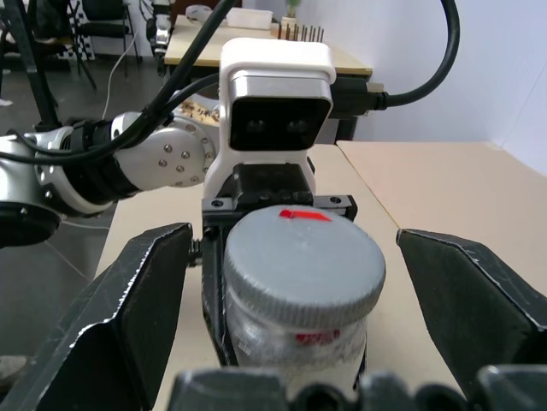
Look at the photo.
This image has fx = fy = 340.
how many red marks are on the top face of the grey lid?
There is one red mark on top.
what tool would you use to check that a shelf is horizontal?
A spirit level
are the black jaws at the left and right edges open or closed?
Wide open
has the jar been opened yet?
No, the lid is still on it.
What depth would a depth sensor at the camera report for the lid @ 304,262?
Estimated at 9.1 cm.
